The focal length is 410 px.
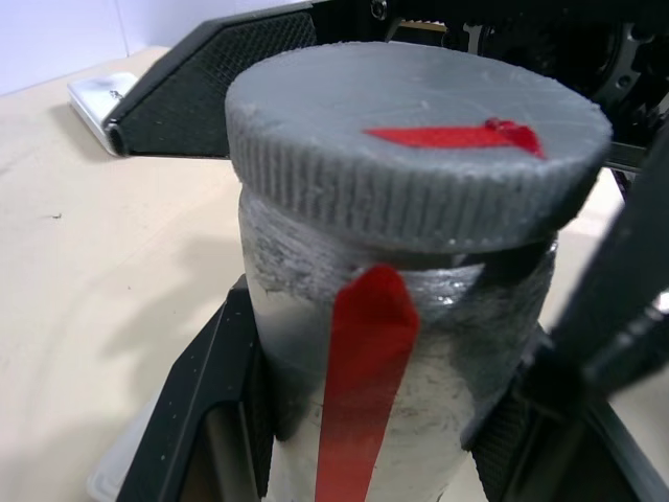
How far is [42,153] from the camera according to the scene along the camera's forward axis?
379 millimetres

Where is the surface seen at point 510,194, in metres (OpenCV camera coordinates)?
(0.021, -0.007, 0.050)

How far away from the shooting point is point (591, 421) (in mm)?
57

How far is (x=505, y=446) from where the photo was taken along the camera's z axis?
64 mm

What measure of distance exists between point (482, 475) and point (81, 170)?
1.311 ft

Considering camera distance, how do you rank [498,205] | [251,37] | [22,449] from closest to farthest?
[498,205], [251,37], [22,449]

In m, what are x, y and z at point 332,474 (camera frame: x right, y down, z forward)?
(0.000, 0.037, 0.067)

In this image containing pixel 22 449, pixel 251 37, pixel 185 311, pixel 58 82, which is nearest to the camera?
pixel 251 37

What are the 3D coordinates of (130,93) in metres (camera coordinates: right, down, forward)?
(-0.039, -0.031, 0.078)

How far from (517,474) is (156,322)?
226 millimetres

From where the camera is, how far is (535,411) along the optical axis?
58 mm

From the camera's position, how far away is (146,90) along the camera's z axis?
0.07m

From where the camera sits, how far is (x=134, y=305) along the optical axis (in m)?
0.25

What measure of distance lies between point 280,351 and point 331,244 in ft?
0.07

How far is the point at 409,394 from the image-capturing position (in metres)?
0.06

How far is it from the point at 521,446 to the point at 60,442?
0.684 ft

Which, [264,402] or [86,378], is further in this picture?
[86,378]

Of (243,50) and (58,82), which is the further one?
(58,82)

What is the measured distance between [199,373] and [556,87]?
0.228ft

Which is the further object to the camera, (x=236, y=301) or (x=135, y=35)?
(x=135, y=35)

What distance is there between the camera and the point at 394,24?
88 mm

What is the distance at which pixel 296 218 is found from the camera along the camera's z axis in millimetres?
52
